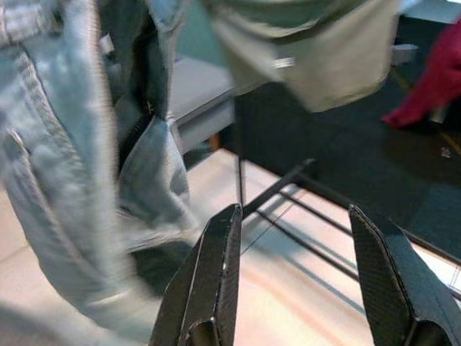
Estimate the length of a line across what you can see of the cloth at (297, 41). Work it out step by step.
Actual size ≈ 29.5 cm
Opposite edges: (220, 41), (392, 41)
Apparent size = 392 - 220 = 172 px
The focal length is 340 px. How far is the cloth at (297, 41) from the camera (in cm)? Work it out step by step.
Distance = focal length * actual size / apparent size = 340 * 29.5 / 172 = 58.3 cm
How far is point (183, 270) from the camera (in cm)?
8.0
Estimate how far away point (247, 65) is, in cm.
60.4
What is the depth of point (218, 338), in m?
0.069
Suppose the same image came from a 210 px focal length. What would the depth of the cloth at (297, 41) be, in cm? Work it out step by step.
Distance = focal length * actual size / apparent size = 210 * 29.5 / 172 = 36.0 cm
